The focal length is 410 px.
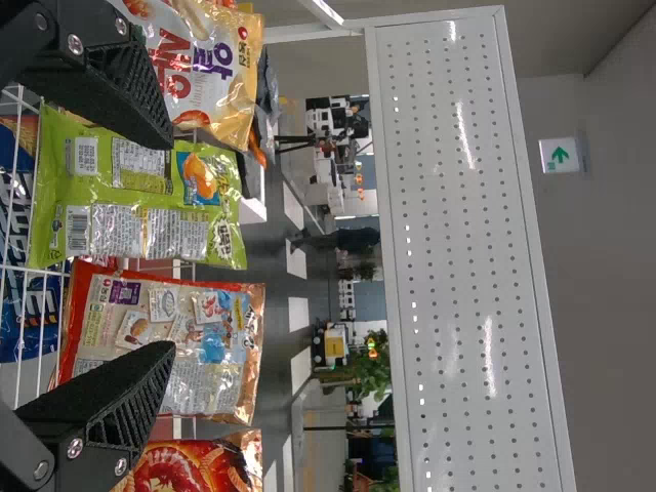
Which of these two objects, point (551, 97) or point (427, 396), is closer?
point (427, 396)

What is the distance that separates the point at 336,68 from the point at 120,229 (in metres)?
2.091

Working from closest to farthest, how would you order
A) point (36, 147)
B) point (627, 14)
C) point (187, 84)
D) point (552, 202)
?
point (36, 147)
point (187, 84)
point (627, 14)
point (552, 202)

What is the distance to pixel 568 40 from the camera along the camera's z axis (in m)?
2.084

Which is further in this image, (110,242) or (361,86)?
(361,86)

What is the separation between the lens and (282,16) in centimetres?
193.7

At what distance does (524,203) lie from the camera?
49.2 cm

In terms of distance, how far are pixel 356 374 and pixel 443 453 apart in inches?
287.35

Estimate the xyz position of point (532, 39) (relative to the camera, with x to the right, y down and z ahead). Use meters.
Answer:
(1.038, -1.064, 2.078)

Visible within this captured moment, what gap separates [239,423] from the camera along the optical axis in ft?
1.552

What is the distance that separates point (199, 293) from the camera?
483 mm

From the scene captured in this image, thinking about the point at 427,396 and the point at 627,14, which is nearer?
the point at 427,396

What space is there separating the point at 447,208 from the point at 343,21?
298mm

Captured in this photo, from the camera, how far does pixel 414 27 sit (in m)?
0.545

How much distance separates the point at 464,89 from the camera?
523mm

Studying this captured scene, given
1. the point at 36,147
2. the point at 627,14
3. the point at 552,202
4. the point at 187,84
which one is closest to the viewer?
the point at 36,147

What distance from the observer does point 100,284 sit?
0.435 m

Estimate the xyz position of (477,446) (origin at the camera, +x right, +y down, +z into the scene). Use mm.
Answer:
(163, 229, 451)

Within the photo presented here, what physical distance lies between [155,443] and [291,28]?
555 millimetres

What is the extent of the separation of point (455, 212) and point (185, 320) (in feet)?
1.139

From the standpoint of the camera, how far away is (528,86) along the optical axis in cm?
243.6

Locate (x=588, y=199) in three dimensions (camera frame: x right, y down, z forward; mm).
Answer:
(1494, -259, 2335)

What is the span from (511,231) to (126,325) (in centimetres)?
45.5
